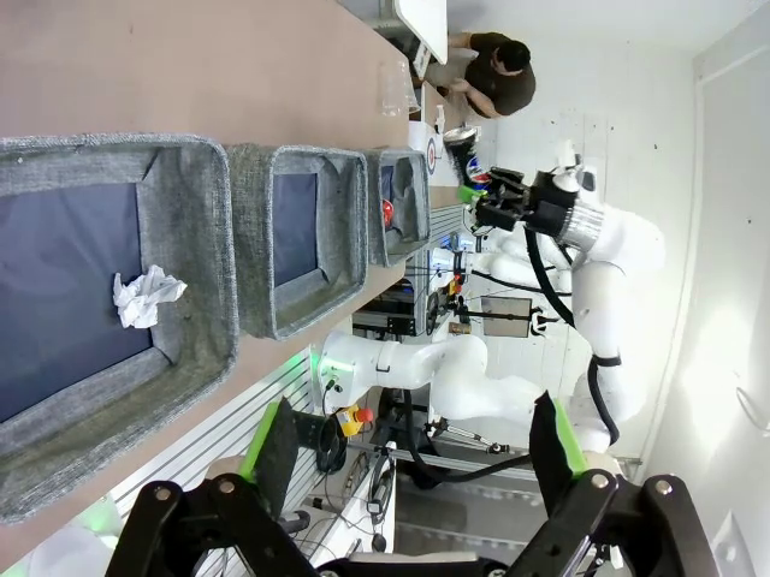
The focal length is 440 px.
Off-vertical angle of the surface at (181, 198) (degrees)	0
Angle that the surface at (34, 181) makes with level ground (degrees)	14
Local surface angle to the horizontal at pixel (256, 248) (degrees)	89
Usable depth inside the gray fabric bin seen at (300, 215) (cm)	8
